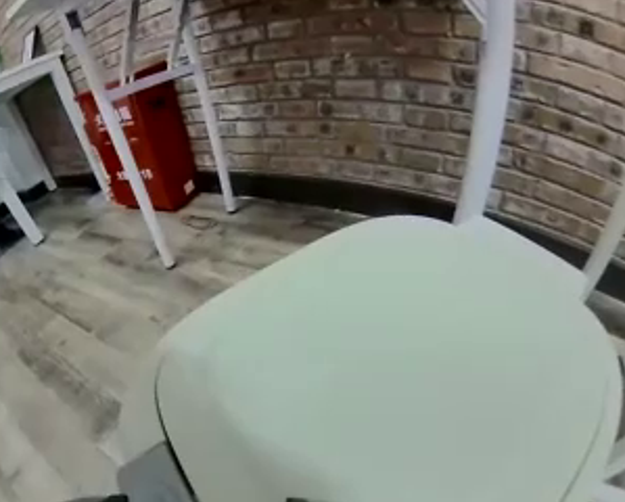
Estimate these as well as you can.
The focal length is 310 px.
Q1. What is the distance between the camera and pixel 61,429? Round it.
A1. 44 cm.

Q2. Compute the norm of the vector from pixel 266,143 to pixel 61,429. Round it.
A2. 105 cm.

